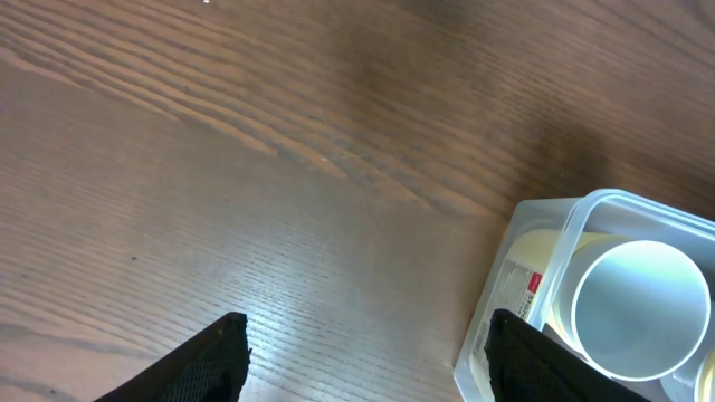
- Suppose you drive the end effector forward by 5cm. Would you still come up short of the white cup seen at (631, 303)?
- yes
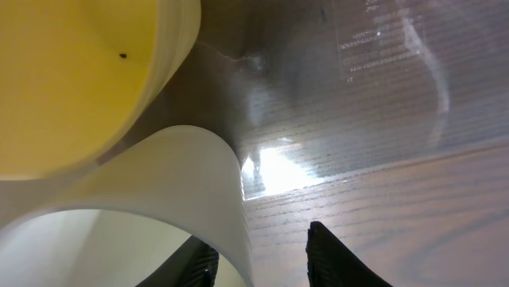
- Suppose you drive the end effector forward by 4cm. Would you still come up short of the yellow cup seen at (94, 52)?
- yes
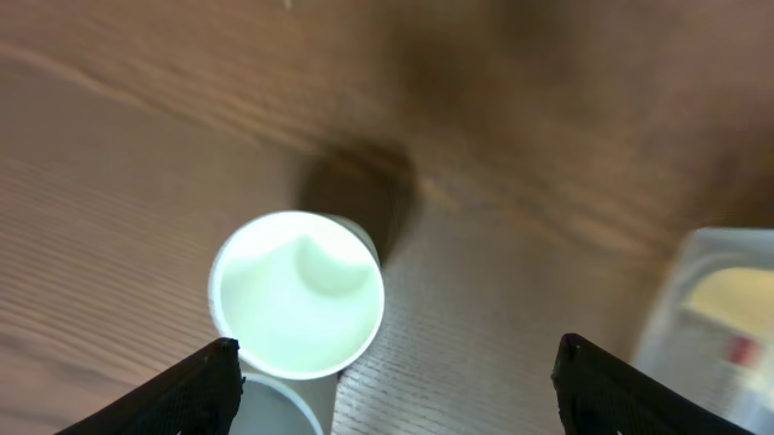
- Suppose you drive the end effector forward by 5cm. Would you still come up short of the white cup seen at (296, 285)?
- yes
